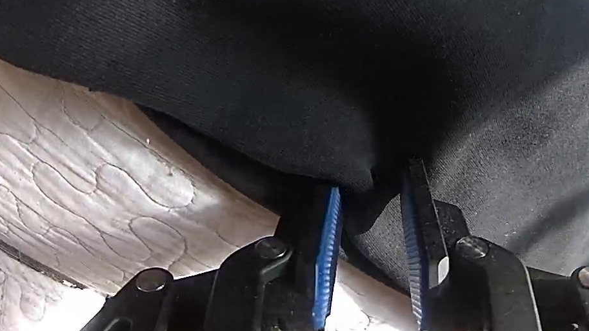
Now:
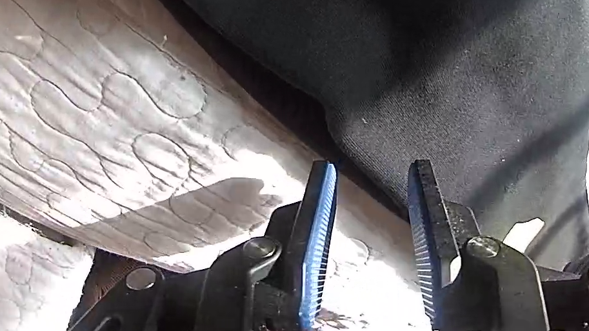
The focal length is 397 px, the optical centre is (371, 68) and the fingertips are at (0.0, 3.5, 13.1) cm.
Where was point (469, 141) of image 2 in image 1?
[476, 215]
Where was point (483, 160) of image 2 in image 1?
[492, 232]
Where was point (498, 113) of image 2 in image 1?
[508, 184]
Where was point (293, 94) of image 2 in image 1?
[281, 179]
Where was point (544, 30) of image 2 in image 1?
[564, 103]
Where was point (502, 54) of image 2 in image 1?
[511, 128]
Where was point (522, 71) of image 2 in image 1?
[536, 143]
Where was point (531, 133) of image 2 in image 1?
[546, 201]
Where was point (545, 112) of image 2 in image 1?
[562, 179]
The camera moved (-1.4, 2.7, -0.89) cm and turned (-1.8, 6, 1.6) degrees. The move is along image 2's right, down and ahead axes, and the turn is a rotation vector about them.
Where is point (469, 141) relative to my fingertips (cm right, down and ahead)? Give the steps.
In image 1: (476, 215)
Lens distortion: too large to triangulate
Depth by eye ≈ 14.9 cm
Right of the camera = (x - centre x) × depth / focal length = (469 - 371) × 14.9 / 397 = 3.7 cm
Down from the camera = (y - centre y) × depth / focal length = (141 - 68) × 14.9 / 397 = 2.7 cm
Offset = (right, down, depth) - fingertips = (3.7, 2.7, 14.9) - (0.0, 3.5, 13.1) = (3.7, -0.8, 1.8) cm
Would closing now pinch that exact spot? no
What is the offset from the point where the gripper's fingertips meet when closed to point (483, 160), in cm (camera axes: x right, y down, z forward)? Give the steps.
In image 1: (492, 232)
Lens distortion: too large to triangulate
Depth by eye ≈ 16.0 cm
Right of the camera ≈ 4.7 cm
Down from the camera ≈ 3.9 cm
Offset = (right, down, depth) - fingertips = (4.7, 3.9, 16.0) - (0.0, 3.5, 13.1) = (4.7, 0.4, 2.9) cm
Would closing now pinch that exact spot? no
